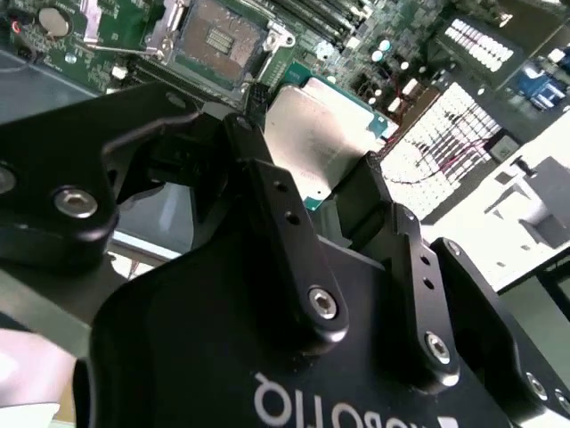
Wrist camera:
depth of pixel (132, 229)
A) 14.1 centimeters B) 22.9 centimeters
B

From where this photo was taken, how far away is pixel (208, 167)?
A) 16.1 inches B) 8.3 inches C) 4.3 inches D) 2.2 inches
C

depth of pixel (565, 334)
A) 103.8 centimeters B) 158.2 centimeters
B

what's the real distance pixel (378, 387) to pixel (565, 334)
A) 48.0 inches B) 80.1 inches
B

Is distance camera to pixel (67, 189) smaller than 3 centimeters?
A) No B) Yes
A

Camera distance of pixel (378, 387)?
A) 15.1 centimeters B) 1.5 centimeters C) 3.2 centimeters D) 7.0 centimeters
D

